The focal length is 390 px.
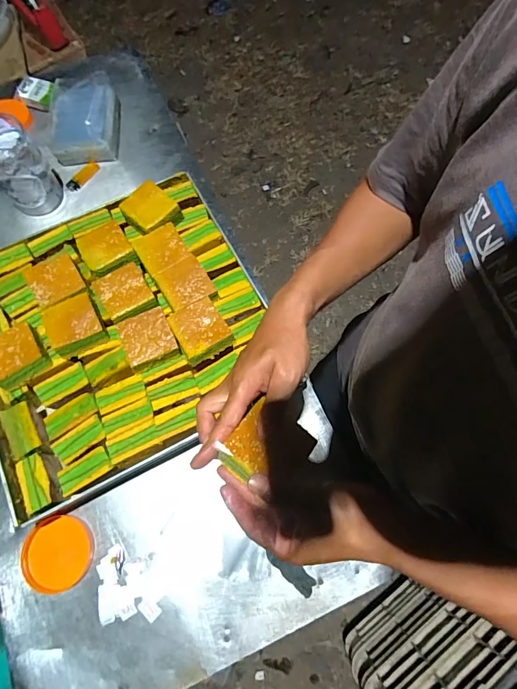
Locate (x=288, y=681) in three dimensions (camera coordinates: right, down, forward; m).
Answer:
(0.091, 1.026, 1.173)

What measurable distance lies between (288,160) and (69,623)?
182.2cm

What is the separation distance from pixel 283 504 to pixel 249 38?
98.40 inches

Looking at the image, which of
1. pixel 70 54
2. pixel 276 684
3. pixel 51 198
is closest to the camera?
pixel 51 198

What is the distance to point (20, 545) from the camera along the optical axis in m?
0.564

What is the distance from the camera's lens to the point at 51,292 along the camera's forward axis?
58.6 cm

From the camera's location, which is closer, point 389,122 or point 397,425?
point 397,425

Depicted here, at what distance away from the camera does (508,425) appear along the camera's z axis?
0.867 ft

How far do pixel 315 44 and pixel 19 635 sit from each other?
8.484 ft

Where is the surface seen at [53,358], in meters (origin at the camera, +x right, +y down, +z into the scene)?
(-0.308, 0.021, 0.578)

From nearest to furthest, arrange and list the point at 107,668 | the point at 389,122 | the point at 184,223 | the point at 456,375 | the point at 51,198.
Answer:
1. the point at 456,375
2. the point at 107,668
3. the point at 184,223
4. the point at 51,198
5. the point at 389,122

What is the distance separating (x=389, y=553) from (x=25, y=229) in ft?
2.701

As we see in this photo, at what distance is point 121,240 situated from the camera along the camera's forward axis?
0.614 metres

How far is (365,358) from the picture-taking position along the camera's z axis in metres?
0.417

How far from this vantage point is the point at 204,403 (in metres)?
0.381

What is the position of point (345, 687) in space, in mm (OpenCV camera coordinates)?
(263, 1033, 1162)

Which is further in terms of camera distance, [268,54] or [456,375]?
[268,54]

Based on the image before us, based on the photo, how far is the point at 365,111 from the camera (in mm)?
1854

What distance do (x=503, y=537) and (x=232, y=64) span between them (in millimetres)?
2393

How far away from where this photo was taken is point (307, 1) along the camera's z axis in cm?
212.0

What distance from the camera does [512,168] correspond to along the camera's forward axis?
22.8 cm

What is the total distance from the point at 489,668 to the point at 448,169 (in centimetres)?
78.7

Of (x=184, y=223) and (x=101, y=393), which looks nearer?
(x=101, y=393)
